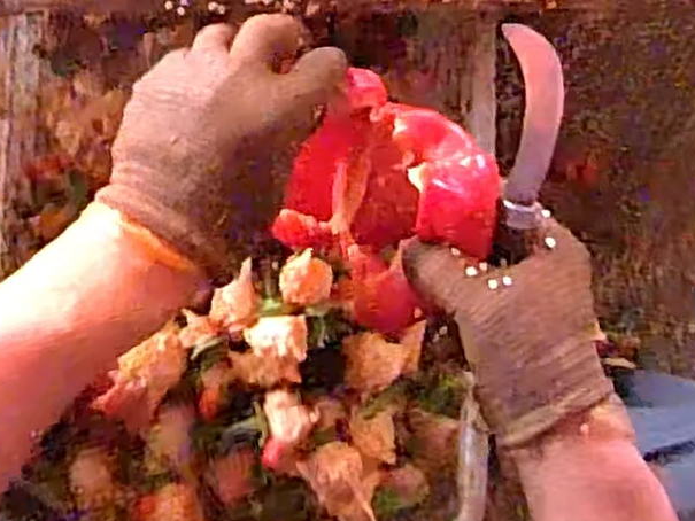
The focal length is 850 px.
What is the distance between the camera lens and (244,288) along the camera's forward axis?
60.8 cm

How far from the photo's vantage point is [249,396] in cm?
61.4

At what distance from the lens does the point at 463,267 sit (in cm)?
41.3

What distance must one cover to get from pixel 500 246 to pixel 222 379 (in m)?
0.270

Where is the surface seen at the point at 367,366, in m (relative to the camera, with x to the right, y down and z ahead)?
(0.014, 0.074, 0.620)

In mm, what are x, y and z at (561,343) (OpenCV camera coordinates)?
(99, 38, 403)

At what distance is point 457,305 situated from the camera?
41.3cm

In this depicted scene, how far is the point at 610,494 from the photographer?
41.0 centimetres

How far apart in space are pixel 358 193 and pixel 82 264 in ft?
0.512

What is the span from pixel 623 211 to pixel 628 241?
36 mm

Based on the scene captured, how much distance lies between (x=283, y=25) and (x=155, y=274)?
0.146 metres

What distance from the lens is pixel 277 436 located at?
23.30 inches

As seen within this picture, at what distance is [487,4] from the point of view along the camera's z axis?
562mm

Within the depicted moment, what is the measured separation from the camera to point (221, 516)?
62.9 cm

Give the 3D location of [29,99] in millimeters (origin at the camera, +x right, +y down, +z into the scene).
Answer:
(-251, -127, 662)

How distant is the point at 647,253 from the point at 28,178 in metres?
0.669

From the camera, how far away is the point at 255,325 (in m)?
0.600
